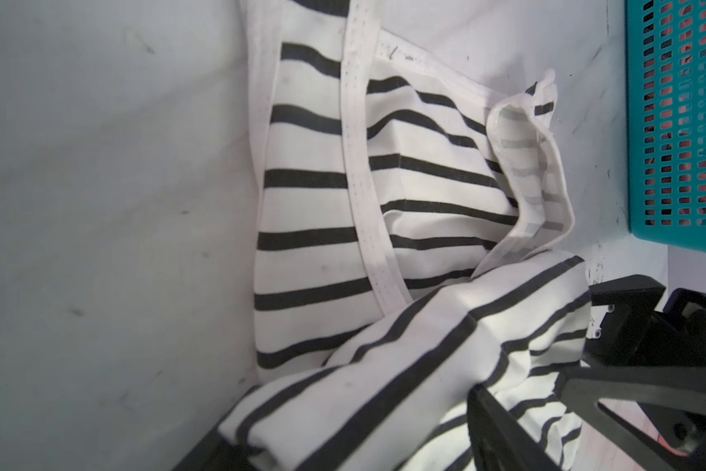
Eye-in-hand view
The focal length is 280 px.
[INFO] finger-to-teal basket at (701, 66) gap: 408 mm.
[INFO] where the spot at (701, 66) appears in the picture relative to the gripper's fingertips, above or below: Above.
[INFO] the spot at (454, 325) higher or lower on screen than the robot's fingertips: Higher.
